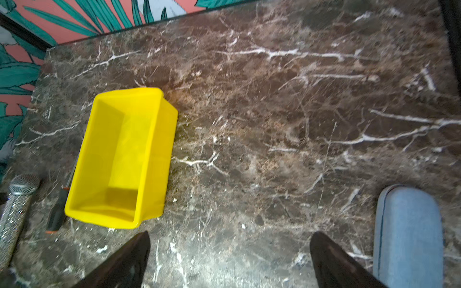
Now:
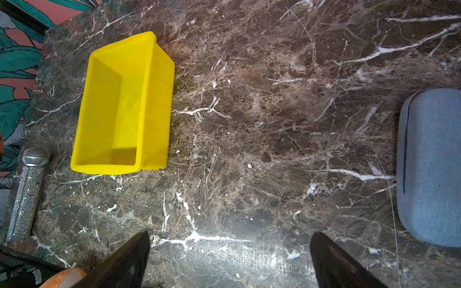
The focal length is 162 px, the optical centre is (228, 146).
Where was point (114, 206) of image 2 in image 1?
[105, 247]
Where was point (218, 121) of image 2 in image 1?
[216, 176]
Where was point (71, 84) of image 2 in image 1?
[69, 110]
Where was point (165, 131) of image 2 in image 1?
[164, 179]
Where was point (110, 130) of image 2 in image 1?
[107, 169]
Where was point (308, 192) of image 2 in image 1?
[296, 261]
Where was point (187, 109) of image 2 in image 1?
[187, 158]
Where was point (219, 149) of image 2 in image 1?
[215, 204]
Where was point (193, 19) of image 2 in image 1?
[199, 71]
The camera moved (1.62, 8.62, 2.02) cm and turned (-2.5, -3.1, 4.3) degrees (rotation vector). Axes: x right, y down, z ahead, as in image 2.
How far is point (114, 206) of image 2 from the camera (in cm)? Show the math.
In image 1: (105, 247)
Lens distortion: small, but non-square pixels can throw off triangulation
Estimated depth ≈ 35.3 cm
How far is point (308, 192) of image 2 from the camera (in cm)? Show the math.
In image 1: (296, 261)
Lens distortion: small, but non-square pixels can throw off triangulation
Estimated depth ≈ 23.3 cm
